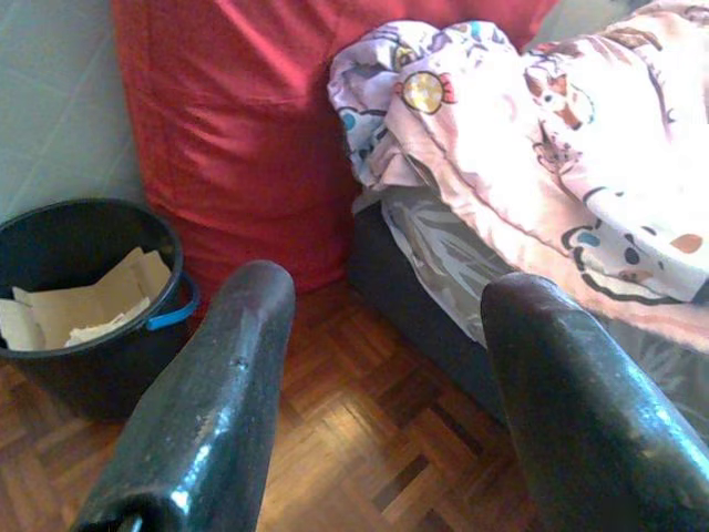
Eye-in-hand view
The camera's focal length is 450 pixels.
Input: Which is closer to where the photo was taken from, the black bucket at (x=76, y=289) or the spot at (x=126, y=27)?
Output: the spot at (x=126, y=27)
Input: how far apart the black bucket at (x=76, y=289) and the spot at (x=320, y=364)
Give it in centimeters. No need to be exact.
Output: The distance is about 47 centimeters.
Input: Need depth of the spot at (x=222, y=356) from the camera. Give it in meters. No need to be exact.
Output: 0.07 meters or so.
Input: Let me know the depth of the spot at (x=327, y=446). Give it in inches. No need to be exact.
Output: 31 inches or so.
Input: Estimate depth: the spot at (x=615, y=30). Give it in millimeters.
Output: I'd estimate 1117 millimeters.
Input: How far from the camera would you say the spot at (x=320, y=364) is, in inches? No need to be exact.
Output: Maybe 35 inches.
